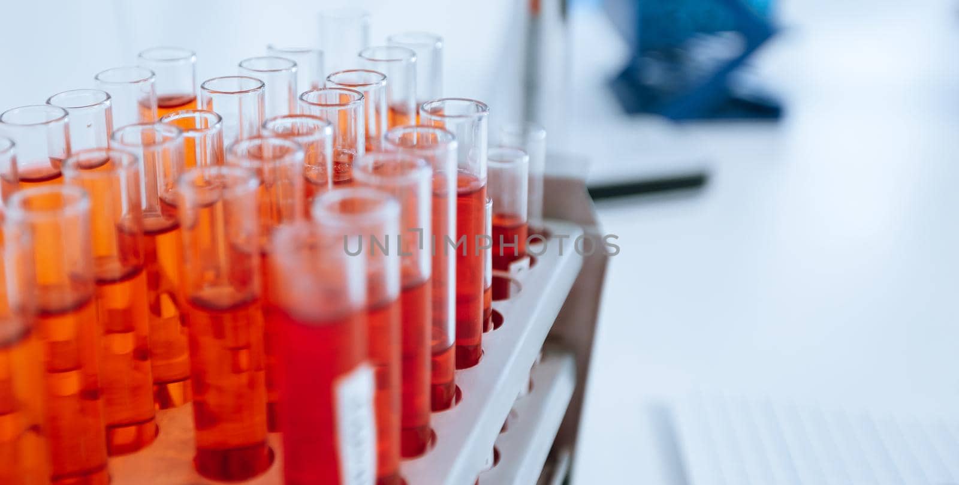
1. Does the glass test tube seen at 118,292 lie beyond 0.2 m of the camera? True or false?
True.
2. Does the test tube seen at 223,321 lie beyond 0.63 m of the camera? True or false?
False.
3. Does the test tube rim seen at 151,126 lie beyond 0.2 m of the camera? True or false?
True.
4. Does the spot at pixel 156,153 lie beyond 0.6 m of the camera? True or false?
False.
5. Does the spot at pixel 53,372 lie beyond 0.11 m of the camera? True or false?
True.
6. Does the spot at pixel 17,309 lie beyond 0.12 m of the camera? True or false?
True.
